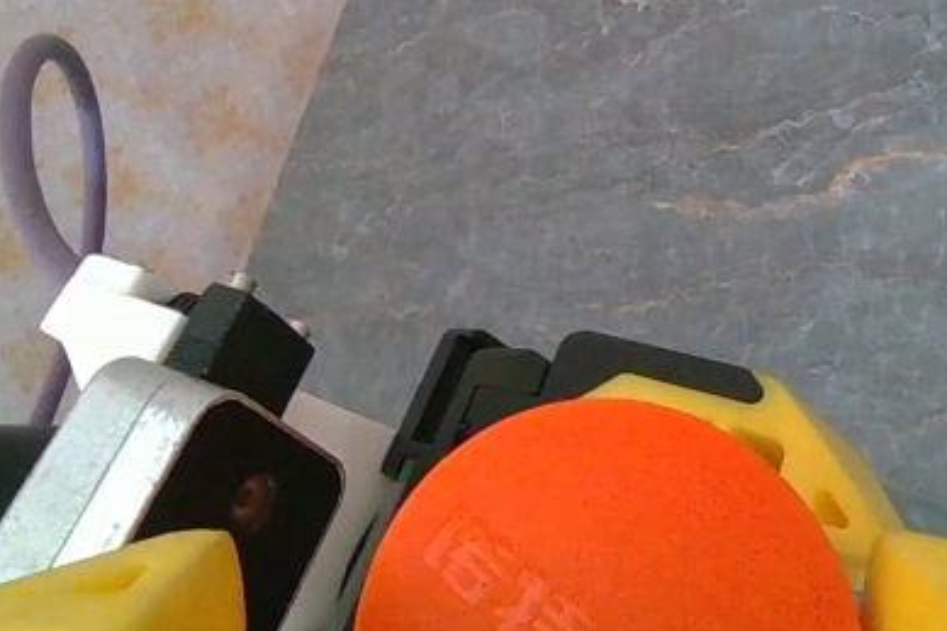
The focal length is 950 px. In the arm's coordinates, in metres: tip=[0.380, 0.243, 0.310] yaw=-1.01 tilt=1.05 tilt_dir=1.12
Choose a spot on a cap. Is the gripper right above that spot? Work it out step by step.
Cap: at (609, 615)
Going straight down, the gripper lands at: (554, 576)
Gap right in the picture ≈ 0.005 m
Gap up in the picture ≈ -0.004 m
Picture right, in the arm's axes = (cos(yaw), sin(yaw)) = (cos(-1.01), sin(-1.01)) = (0.532, -0.847)
Picture up, in the arm's axes = (-sin(yaw), cos(yaw)) = (0.847, 0.532)
Move = gap right * picture right + gap up * picture up = 0.005 * (0.532, -0.847) + (-0.004) * (0.847, 0.532) = (-0.001, -0.006) m
New position = tip + move = (0.380, 0.243) + (-0.001, -0.006) = (0.379, 0.237) m
Length of the move = sqrt((-0.001)^2 + (-0.006)^2) = 0.006 m
Lined up (within 0.02 m)? 0.006 < 0.02, so yes
